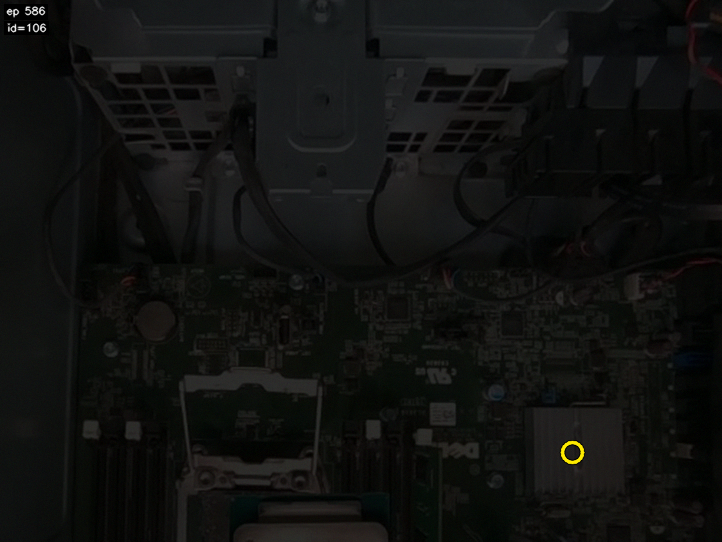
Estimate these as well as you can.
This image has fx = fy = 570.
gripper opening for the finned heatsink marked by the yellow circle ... 4.7 cm
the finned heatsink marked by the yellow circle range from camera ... 27.2 cm
